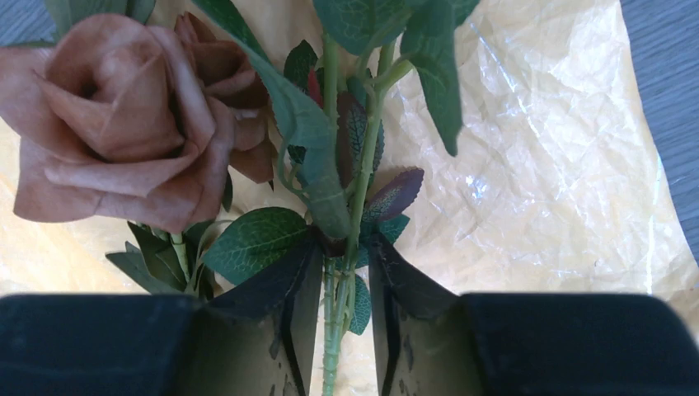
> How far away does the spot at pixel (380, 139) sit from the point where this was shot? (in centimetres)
12.9 cm.
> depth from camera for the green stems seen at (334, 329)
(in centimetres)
15.5 cm.
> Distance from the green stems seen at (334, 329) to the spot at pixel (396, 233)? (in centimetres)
5.1 cm.
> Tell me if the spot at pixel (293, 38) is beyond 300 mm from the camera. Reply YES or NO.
NO.
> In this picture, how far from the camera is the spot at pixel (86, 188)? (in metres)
0.085 m.
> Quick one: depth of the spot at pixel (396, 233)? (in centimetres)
14.6 cm.
